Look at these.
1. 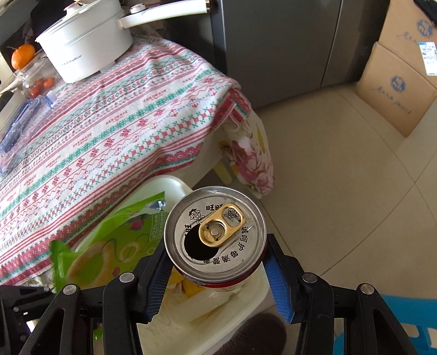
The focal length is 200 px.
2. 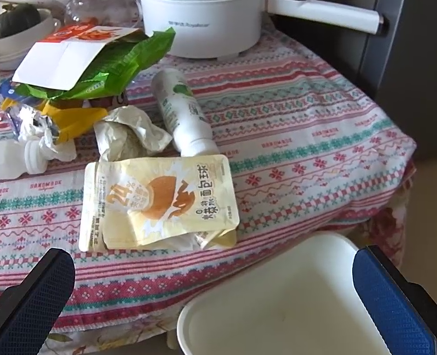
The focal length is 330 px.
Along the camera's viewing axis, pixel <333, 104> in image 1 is 0.711 metres out.
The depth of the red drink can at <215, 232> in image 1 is 0.079 metres.
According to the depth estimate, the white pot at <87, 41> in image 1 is 0.289 metres from the camera.
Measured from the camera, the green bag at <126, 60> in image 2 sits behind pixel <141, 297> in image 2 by 0.058 metres.
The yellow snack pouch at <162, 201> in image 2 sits 0.316 metres from the camera.
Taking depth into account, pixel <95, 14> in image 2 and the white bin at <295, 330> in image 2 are 0.643 metres apart.
